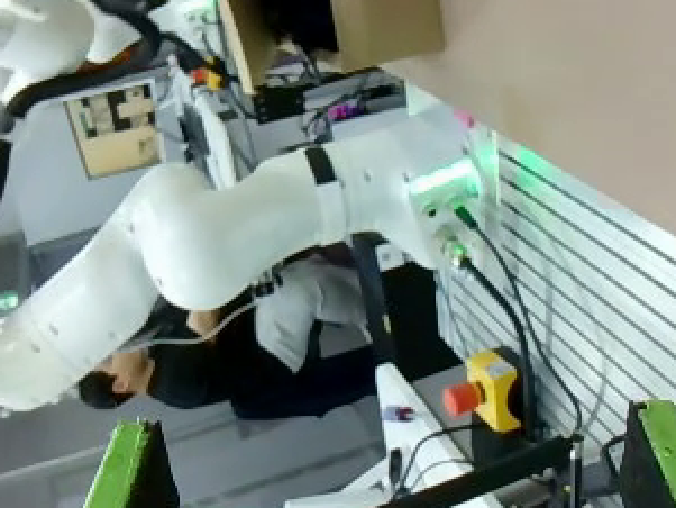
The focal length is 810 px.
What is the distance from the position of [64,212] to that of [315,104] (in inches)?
119.31

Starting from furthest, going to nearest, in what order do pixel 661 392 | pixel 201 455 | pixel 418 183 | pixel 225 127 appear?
pixel 201 455 → pixel 225 127 → pixel 418 183 → pixel 661 392

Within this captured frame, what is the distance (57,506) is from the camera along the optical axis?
3789 mm

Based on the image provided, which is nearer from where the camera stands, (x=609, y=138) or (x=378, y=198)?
(x=609, y=138)

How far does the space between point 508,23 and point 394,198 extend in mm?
427

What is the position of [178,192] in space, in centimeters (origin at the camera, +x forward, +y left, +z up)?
(84.0, 16.7, 6.4)

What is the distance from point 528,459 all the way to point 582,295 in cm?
20.1

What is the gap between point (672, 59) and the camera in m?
0.368

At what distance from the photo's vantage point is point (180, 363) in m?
2.878

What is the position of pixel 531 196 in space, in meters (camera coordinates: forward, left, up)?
(0.841, -0.203, 0.060)

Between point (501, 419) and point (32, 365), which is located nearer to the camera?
point (32, 365)

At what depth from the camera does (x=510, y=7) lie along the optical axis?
1.630ft

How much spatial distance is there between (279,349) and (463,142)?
2.230 metres

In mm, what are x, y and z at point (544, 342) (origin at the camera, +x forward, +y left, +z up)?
(903, -234, -101)

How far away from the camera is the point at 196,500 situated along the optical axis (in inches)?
148.16

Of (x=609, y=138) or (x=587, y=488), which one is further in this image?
(x=587, y=488)

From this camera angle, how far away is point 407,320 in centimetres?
242.4

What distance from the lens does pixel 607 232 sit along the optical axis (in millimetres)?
726

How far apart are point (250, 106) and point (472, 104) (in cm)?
200.6

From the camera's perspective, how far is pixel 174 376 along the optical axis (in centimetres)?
288.5

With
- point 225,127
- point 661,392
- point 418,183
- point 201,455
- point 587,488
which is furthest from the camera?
point 201,455

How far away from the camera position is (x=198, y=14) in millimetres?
2456

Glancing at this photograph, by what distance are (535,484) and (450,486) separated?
0.332 meters
